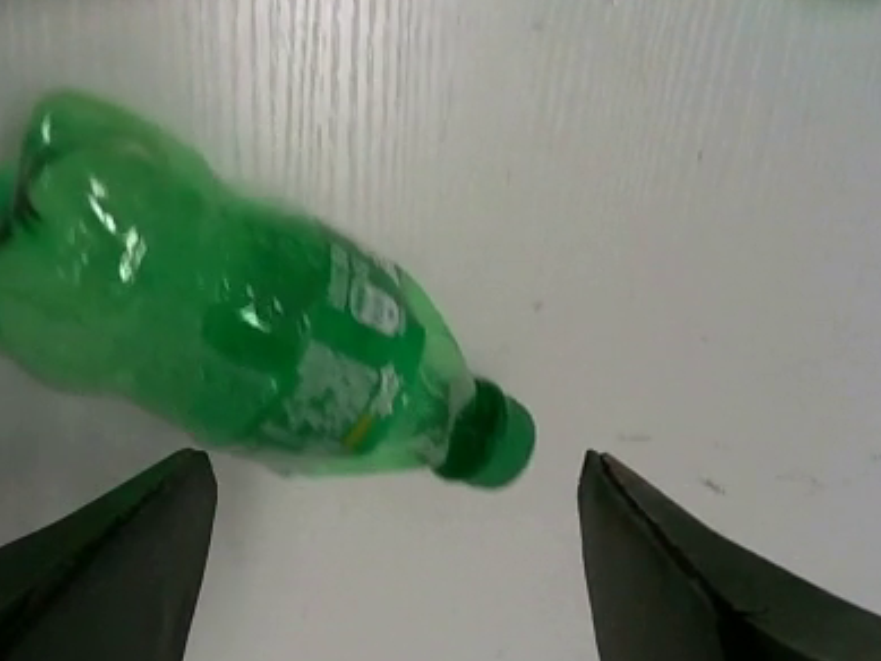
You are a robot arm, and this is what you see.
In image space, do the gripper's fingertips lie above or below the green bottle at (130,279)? below
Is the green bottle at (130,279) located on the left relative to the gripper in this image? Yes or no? yes
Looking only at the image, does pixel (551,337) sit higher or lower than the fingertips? higher
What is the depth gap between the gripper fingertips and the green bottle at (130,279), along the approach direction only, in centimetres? 4.7 centimetres
